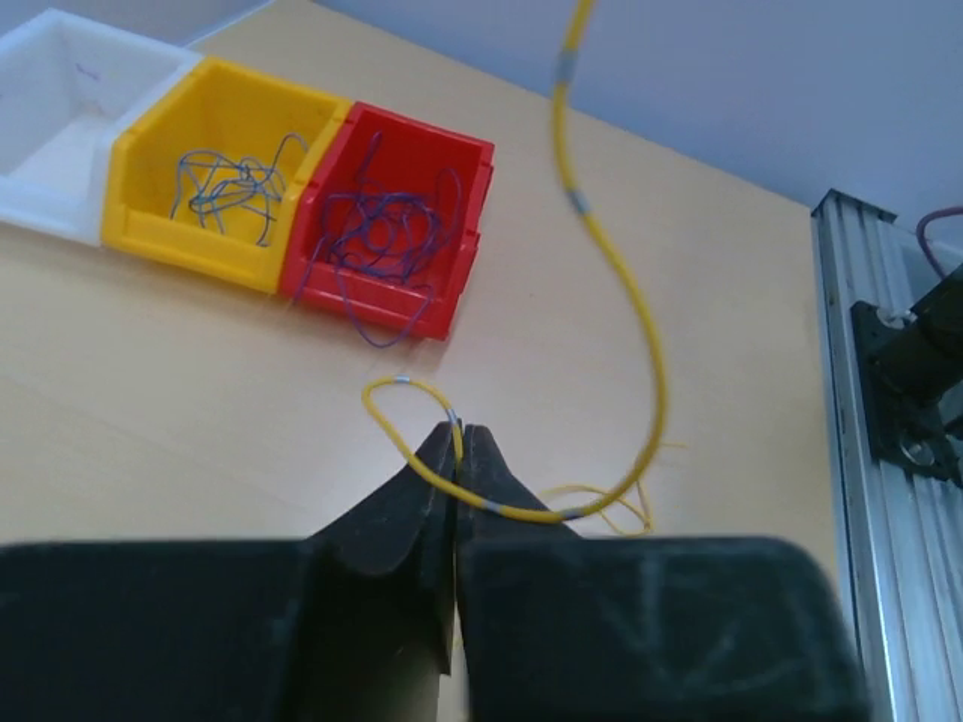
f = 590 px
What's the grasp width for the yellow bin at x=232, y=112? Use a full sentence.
Width-wise, the yellow bin at x=232, y=112 comes in at 12.0 cm.

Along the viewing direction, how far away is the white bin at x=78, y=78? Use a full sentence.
The camera sees the white bin at x=78, y=78 at a depth of 47.4 cm.

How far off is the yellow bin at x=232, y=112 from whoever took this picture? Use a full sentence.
The depth of the yellow bin at x=232, y=112 is 47.7 cm.

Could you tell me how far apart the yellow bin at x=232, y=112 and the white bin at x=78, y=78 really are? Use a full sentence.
The segment joining the yellow bin at x=232, y=112 and the white bin at x=78, y=78 has a length of 12.7 cm.

